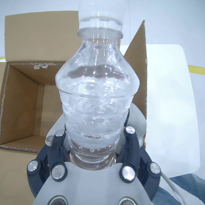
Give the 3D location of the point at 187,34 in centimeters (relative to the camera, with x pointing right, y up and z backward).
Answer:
(114.8, 90.9, -125.5)

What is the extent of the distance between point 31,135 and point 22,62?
0.878 feet

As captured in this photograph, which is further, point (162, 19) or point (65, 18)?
point (162, 19)

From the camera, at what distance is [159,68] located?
44.0cm

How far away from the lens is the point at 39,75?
298 mm

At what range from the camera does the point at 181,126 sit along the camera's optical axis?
0.423 meters

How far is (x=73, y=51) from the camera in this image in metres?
0.226

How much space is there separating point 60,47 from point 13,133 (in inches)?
10.83

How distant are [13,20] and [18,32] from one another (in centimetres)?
4.1

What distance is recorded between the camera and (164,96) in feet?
1.412

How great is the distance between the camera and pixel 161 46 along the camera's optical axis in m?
0.454

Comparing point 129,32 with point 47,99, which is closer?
point 47,99

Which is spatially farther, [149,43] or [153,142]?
[149,43]

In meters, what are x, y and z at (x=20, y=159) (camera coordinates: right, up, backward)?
(-0.191, -0.133, -0.196)

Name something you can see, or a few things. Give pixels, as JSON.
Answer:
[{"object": "water bottle", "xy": [96, 91]}, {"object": "box", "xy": [140, 77]}]

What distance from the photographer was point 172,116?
0.424m

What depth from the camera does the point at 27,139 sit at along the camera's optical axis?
0.950 ft

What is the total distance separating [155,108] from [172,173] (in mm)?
283
